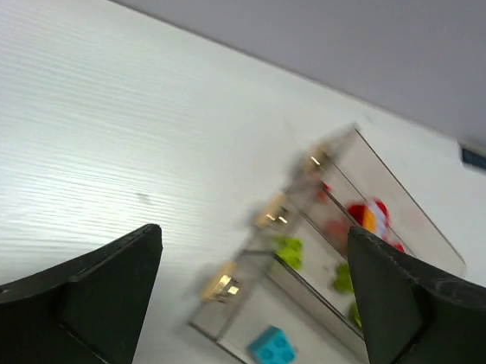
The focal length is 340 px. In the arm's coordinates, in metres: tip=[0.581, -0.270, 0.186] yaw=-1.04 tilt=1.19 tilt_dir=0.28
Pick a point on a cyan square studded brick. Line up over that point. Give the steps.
Cyan square studded brick: pixel (272, 352)
Going straight down, the gripper lands at: (155, 252)
Offset right in the image ≈ 0.103 m
Offset up in the image ≈ -0.084 m
Image right, in the arm's axes = (cos(yaw), sin(yaw)) = (cos(-1.04), sin(-1.04)) = (0.506, -0.862)
Image up, in the arm's axes = (-sin(yaw), cos(yaw)) = (0.862, 0.506)
Move = offset right × image right + offset up × image up = 0.103 × (0.506, -0.862) + (-0.084) × (0.862, 0.506) = (-0.020, -0.131) m
Target = tip + move = (0.581, -0.270) + (-0.020, -0.131) = (0.561, -0.401) m
Distance to move = √((-0.020)² + (-0.131)²) = 0.133 m
Lined up before moving (within 0.02 m)? 0.133 ≥ 0.02, so no
